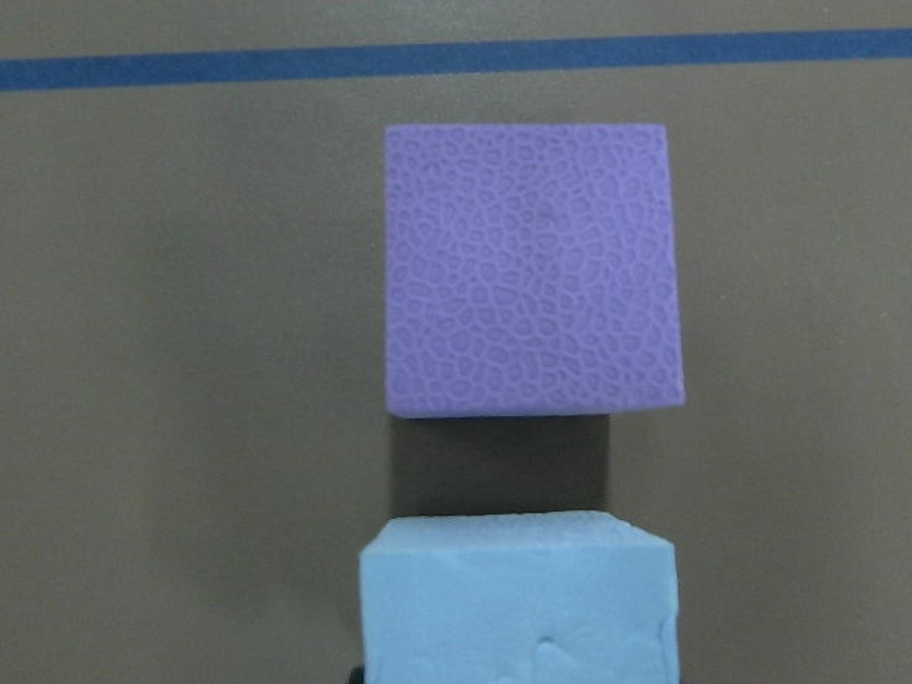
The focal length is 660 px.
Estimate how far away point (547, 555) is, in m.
0.127
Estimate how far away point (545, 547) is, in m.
0.128
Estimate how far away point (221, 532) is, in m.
0.188
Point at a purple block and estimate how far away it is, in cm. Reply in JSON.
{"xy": [533, 277], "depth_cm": 13.8}
